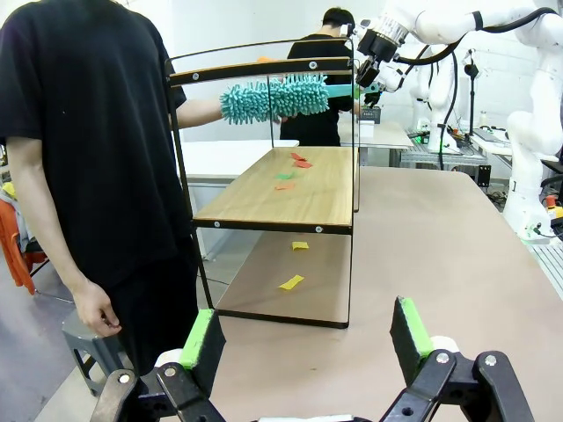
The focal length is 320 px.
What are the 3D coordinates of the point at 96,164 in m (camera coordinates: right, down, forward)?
(-0.330, -0.105, 0.471)

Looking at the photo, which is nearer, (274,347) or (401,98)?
(274,347)

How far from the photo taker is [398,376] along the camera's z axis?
336 millimetres

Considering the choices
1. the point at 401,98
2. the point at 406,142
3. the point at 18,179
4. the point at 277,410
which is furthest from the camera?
the point at 401,98

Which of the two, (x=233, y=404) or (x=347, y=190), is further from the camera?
(x=347, y=190)

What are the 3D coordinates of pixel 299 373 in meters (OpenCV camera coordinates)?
(0.014, 0.178, 0.356)

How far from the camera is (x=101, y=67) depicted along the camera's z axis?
437 millimetres

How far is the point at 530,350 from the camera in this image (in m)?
0.326

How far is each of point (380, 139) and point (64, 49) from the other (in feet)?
5.983

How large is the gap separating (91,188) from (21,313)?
6.701ft

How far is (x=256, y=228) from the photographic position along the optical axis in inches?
14.84

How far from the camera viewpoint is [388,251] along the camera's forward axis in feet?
1.938

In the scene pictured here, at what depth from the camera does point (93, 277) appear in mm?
511

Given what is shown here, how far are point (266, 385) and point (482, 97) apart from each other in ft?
12.258

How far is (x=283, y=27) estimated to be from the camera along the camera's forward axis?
300.6 cm

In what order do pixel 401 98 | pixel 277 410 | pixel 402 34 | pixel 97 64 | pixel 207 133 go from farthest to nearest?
pixel 401 98 → pixel 207 133 → pixel 402 34 → pixel 97 64 → pixel 277 410

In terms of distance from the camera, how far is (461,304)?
435 mm

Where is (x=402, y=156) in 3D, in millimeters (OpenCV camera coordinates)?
(776, -468, 2022)

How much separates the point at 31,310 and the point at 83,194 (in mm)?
1982

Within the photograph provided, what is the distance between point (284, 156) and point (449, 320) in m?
0.430

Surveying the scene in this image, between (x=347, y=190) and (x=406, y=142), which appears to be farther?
(x=406, y=142)

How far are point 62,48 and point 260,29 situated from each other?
3.275 m

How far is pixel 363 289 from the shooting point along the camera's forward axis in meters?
0.495
